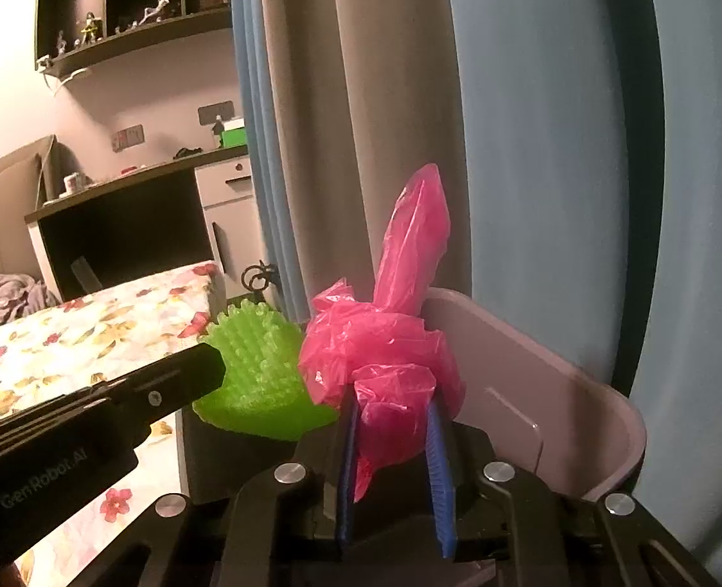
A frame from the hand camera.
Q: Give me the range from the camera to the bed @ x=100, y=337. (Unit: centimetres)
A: The depth is 42.3 centimetres.
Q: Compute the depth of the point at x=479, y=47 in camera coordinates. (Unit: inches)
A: 8.1 inches from the camera.
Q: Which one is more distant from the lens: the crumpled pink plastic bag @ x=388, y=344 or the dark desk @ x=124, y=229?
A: The farther one is the dark desk.
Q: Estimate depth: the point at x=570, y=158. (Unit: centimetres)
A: I'd say 18.0 centimetres.
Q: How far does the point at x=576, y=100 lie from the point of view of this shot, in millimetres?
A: Depth: 162 millimetres.
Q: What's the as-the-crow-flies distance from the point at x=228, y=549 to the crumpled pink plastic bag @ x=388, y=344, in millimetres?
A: 74 millimetres or so.
